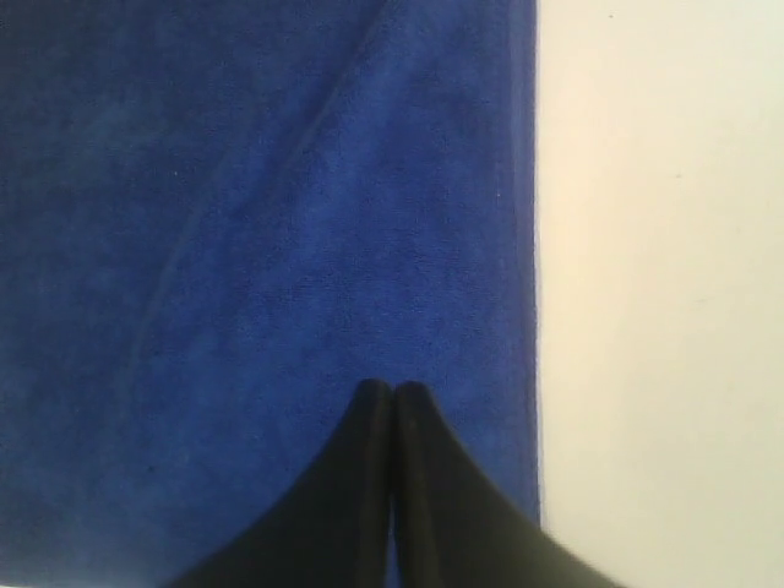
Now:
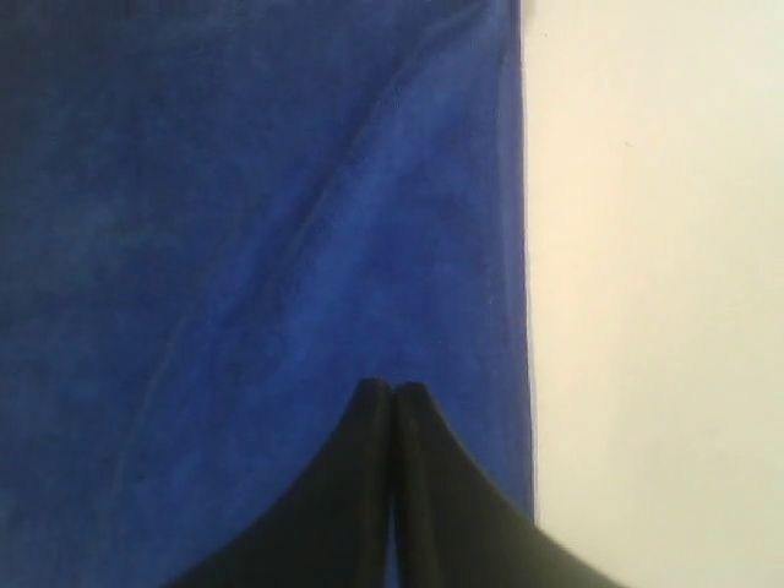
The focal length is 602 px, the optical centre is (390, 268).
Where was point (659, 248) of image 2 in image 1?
[638, 105]
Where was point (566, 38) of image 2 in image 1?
out of view
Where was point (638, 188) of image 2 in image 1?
[617, 47]
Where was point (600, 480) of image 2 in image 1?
[578, 329]
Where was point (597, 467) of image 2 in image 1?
[575, 316]
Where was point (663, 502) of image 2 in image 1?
[639, 346]
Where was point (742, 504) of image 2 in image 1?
[718, 344]
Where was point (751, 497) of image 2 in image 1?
[727, 338]
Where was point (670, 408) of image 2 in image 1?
[647, 258]
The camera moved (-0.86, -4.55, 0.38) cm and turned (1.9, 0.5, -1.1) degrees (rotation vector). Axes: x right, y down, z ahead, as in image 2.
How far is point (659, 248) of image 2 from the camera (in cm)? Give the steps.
Match in image 1: (638, 105)
Lens distortion: small
With the camera's turn undone = (638, 105) rotated by (-1.9, -0.5, 1.1) degrees = (633, 131)
Shift in y = 131 - 248 = -117 px
Pixels from centre = 131 - 268 = -137 px
Depth = (focal length * move down - pixels from centre * move ahead) / shift = (602 * (-4.55) - (-137) * 0.38) / (-117) = (-2739.1 - (-52.06)) / (-117) = -2687.04 / (-117) = 23.0 cm
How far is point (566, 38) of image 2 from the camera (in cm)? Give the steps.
Match in image 1: out of view, so can't triangulate
Estimated depth ~ 25.6 cm
